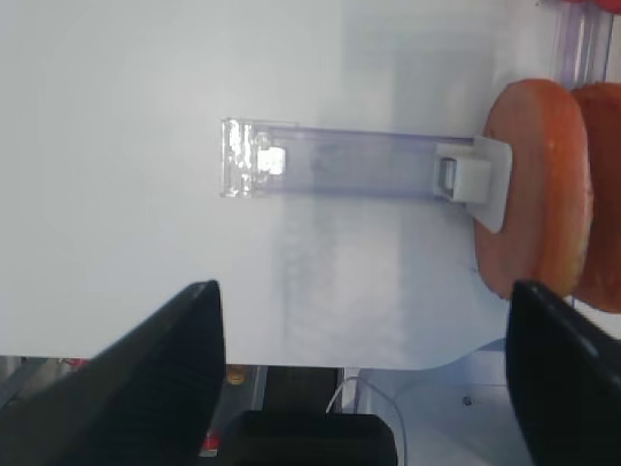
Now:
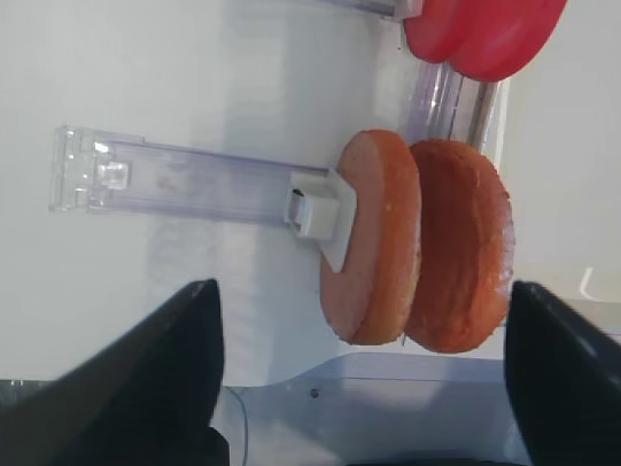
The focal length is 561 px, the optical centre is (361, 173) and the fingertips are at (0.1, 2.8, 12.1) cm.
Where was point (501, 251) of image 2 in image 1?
out of view
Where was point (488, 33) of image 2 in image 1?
out of view
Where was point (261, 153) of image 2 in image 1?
[405, 128]
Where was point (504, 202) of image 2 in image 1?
out of view
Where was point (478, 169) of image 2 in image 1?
out of view
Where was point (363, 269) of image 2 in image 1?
[526, 221]
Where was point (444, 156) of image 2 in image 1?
[604, 98]
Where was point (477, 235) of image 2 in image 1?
out of view
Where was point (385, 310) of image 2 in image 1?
[557, 258]
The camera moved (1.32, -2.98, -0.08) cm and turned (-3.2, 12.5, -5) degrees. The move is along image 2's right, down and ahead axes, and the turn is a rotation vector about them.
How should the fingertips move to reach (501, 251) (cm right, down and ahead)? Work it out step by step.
Same point in image 1: out of view, so can't triangulate
Depth by eye ~ 21.8 cm
Right of the camera = (x - centre x) * depth / focal length = (501 - 361) * 21.8 / 561 = 5.4 cm
Down from the camera = (y - centre y) * depth / focal length = (251 - 173) * 21.8 / 561 = 3.0 cm
Offset = (right, down, depth) - fingertips = (5.4, 3.0, 21.8) - (0.1, 2.8, 12.1) = (5.3, 0.2, 9.7) cm
Between the fingers? no
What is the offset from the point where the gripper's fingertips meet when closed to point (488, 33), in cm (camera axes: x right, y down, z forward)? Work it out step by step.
Same point in image 1: out of view, so can't triangulate
Depth by eye ~ 22.5 cm
Right of the camera = (x - centre x) * depth / focal length = (488 - 361) * 22.5 / 561 = 5.1 cm
Down from the camera = (y - centre y) * depth / focal length = (33 - 173) * 22.5 / 561 = -5.6 cm
Offset = (right, down, depth) - fingertips = (5.1, -5.6, 22.5) - (0.1, 2.8, 12.1) = (5.0, -8.4, 10.4) cm
Between the fingers? no
